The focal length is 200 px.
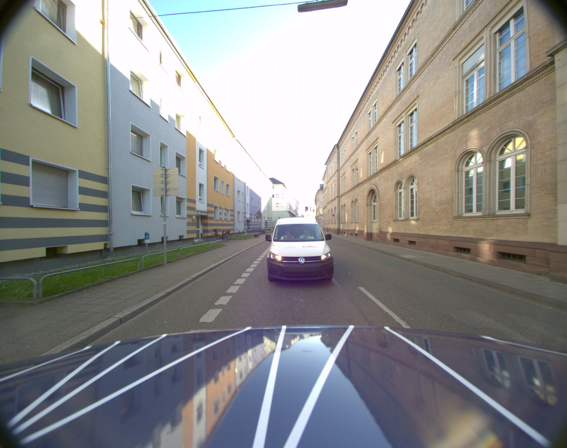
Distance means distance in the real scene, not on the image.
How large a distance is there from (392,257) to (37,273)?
1343 centimetres

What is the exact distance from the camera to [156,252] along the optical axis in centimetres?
1048

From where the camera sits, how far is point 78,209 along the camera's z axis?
22.1 ft

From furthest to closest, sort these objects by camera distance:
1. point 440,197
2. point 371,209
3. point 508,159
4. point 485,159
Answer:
point 371,209
point 440,197
point 485,159
point 508,159

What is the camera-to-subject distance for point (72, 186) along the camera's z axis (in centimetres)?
657

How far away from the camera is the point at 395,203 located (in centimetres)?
1396

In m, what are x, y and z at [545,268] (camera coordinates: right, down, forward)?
(7.23, 1.18, 5.51)

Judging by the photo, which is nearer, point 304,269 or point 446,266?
point 304,269

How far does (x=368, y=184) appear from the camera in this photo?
62.7ft

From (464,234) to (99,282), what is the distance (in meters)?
12.7

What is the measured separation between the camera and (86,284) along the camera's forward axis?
193 inches

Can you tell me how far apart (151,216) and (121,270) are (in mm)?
5422

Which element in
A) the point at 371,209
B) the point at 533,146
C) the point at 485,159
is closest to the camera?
the point at 533,146

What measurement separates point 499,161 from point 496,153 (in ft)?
0.98

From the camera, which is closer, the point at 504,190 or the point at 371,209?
the point at 504,190

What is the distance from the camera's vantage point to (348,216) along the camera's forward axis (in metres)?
26.0

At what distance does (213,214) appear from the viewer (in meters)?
16.5

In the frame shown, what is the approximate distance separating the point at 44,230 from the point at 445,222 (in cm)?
1494

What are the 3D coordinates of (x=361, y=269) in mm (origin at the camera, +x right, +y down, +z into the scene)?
(2872, 1622, 7489)

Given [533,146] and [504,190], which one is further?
[504,190]

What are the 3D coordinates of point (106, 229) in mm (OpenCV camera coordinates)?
(-6937, 120, 7749)

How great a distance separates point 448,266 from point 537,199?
318 centimetres

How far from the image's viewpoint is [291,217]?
7574 centimetres
